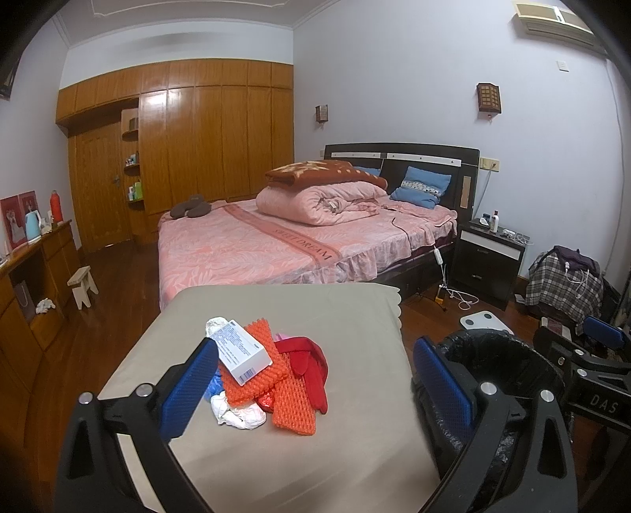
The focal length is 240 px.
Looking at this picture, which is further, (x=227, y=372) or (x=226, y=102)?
(x=226, y=102)

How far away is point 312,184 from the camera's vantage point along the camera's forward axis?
1254 millimetres

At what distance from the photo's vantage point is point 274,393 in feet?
0.91

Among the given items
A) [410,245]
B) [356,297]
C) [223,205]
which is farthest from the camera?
[223,205]

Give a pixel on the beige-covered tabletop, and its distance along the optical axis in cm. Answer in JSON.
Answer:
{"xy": [315, 445], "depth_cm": 25.5}

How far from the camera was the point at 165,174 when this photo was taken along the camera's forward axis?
249.2cm

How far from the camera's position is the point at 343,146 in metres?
2.55

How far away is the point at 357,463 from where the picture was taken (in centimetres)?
22.9

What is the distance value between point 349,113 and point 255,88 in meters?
1.51

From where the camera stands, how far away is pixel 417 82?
155.5 cm

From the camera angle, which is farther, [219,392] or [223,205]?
[223,205]

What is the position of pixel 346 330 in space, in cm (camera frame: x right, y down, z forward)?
(6.2, 12.4, 47.5)

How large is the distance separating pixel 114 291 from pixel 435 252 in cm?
261.1

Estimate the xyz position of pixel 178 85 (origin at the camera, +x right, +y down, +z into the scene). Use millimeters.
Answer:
(-1762, -2365, 2050)

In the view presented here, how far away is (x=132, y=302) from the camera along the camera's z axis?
1.50 metres

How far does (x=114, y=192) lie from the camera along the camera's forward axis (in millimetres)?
2415

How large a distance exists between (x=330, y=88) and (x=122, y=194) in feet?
10.37

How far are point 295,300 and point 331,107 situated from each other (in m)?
2.87

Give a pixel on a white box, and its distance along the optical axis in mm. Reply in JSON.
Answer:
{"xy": [242, 352], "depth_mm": 285}
